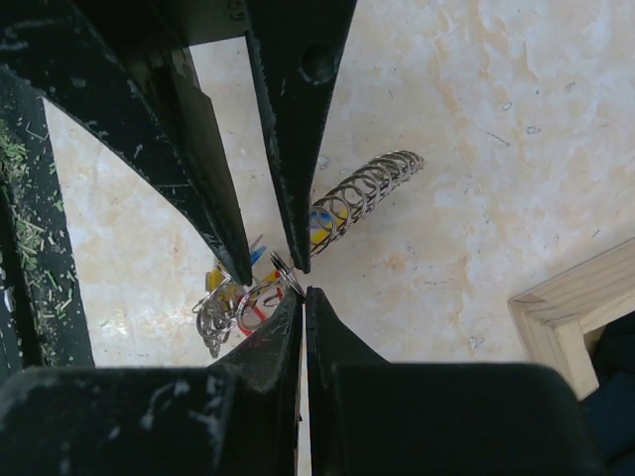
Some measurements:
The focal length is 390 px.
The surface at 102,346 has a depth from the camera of 0.255 m.
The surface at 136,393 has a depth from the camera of 0.032 m.
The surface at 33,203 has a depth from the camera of 0.252 m.
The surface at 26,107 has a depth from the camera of 0.242 m.
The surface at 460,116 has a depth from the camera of 0.256 m.
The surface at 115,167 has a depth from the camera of 0.238 m.
